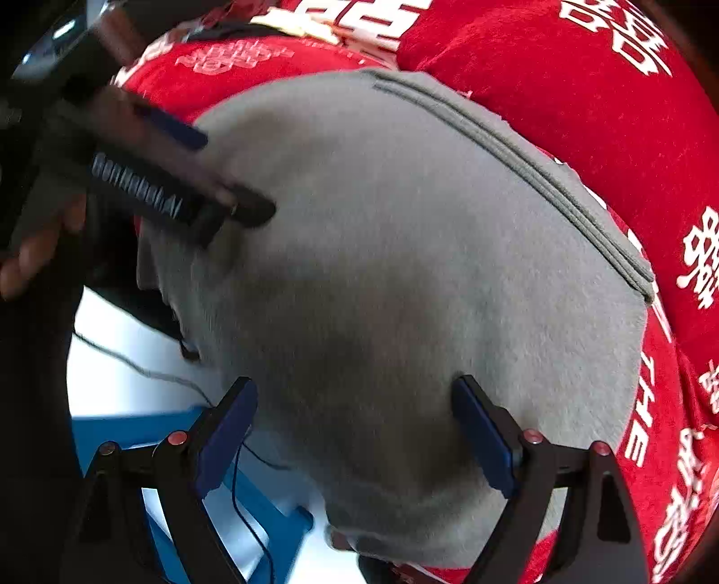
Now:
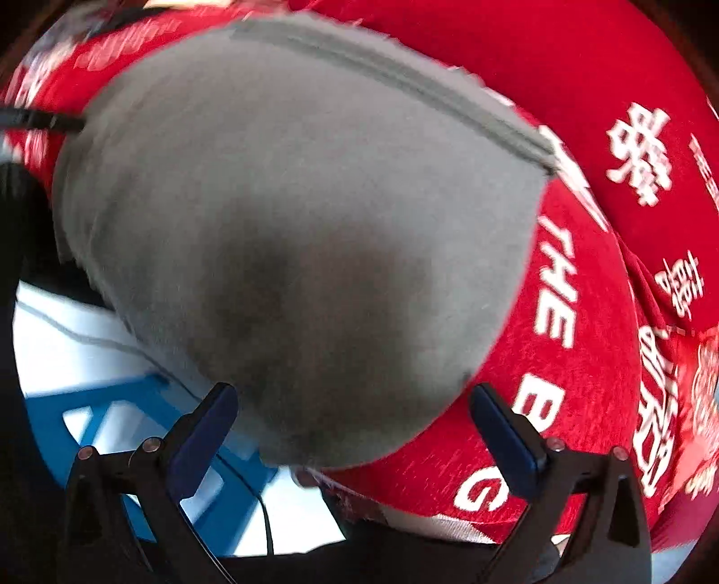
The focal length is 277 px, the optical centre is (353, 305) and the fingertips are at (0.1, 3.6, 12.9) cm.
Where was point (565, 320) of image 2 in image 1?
[642, 444]
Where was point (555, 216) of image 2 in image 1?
[646, 346]
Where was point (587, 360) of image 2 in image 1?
[647, 474]
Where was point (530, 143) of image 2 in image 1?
[637, 271]
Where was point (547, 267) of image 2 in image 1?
[639, 399]
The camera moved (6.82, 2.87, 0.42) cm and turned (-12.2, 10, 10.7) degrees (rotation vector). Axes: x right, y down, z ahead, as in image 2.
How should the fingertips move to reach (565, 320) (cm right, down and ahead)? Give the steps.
In image 1: (642, 444)
Lens distortion: too large to triangulate
Estimated depth ~ 14.3 cm
Right of the camera ~ 14.0 cm
Down from the camera ~ 1.0 cm
From the fingertips = (right, down, depth) - fingertips = (14.0, 1.0, 14.3) - (0.1, 3.6, 12.9) = (13.9, -2.6, 1.4) cm
Would closing now pinch that exact spot? no
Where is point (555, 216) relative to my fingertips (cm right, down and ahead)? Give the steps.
In image 1: (646, 346)
Lens distortion: too large to triangulate
Estimated depth ~ 18.2 cm
Right of the camera ~ 17.4 cm
Down from the camera ~ -7.6 cm
From the fingertips = (right, down, depth) - fingertips = (17.4, -7.6, 18.2) - (0.1, 3.6, 12.9) = (17.3, -11.2, 5.3) cm
Would closing now pinch that exact spot? no
